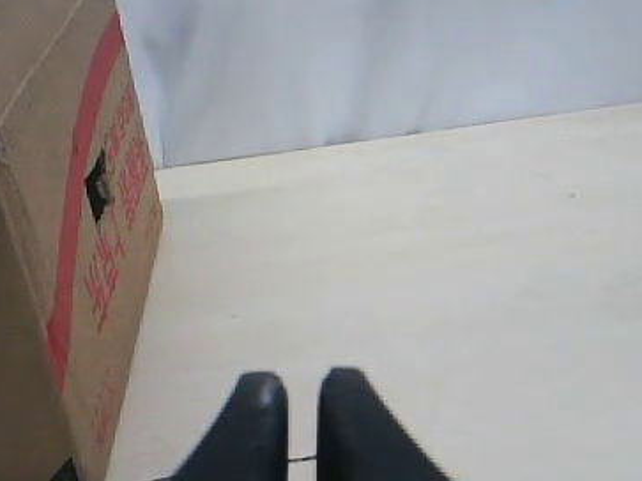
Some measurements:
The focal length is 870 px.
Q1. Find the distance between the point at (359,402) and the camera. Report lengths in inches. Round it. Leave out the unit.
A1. 4

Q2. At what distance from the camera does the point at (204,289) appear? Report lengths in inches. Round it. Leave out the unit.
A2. 21

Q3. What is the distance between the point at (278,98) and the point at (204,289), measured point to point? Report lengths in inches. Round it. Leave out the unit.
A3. 8

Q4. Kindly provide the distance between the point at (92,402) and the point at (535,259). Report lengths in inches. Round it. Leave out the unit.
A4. 11

